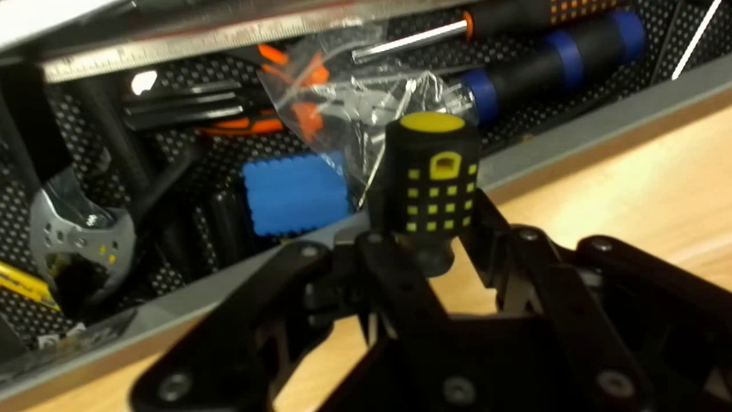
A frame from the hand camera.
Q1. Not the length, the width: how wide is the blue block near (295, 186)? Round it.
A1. 5 cm.

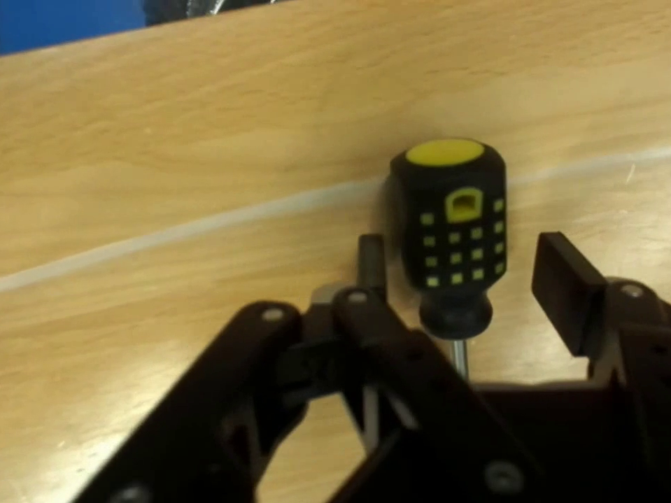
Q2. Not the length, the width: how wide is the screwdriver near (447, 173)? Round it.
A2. 3 cm.

